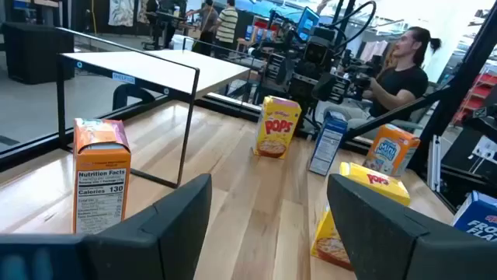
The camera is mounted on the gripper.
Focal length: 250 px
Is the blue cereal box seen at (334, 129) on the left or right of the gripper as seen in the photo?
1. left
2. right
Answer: 2.
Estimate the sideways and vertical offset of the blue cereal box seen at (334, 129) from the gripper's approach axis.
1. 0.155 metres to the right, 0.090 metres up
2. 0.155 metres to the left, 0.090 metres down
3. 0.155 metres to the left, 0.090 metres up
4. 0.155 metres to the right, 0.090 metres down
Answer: 4.
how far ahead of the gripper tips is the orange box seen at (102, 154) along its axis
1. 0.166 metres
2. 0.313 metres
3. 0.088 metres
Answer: 3.
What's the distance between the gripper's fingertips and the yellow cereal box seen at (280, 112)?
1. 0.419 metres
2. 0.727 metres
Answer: 1.
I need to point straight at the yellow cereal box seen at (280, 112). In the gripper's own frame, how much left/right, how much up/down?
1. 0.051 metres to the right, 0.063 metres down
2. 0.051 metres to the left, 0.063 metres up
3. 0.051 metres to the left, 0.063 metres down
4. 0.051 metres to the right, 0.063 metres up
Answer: 1.
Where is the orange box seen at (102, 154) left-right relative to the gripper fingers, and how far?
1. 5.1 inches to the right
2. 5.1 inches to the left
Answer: 2.
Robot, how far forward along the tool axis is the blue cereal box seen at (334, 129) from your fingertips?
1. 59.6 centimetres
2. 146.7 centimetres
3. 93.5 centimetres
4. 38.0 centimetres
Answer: 4.
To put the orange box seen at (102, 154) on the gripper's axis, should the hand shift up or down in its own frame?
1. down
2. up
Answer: 1.
